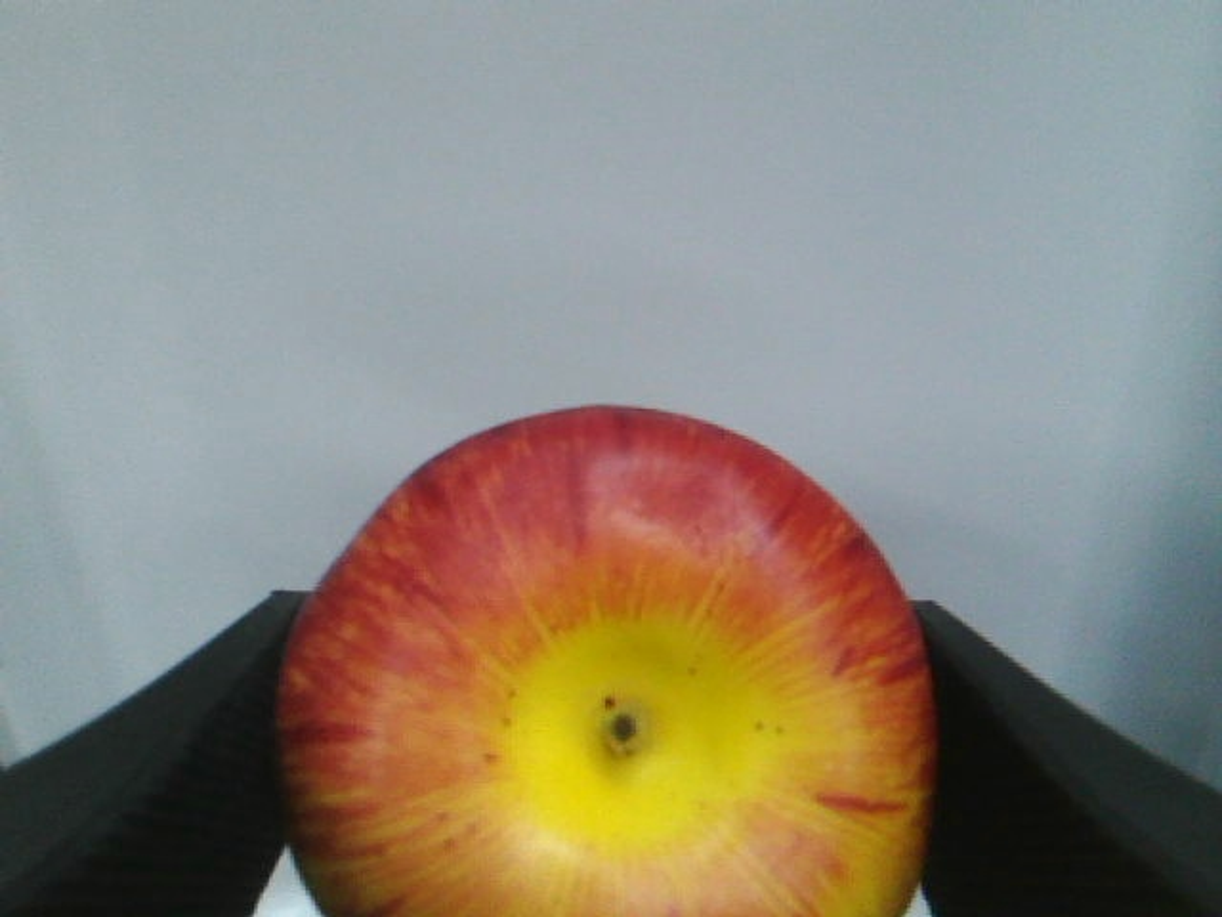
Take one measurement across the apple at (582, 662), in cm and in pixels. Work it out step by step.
True size ≈ 6.5 cm
Edges: (287, 662), (925, 662)
Size in pixels = 925 − 287 = 638 px
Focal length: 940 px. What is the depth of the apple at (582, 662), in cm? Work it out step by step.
Distance = focal length × true size / size in pixels = 940 × 6.5 / 638 = 9.6 cm
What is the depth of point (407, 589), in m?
0.092
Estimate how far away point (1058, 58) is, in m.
0.187
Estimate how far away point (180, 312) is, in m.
0.210
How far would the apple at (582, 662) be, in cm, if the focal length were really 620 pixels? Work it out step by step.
Distance = focal length × true size / size in pixels = 620 × 6.5 / 638 = 6.3 cm
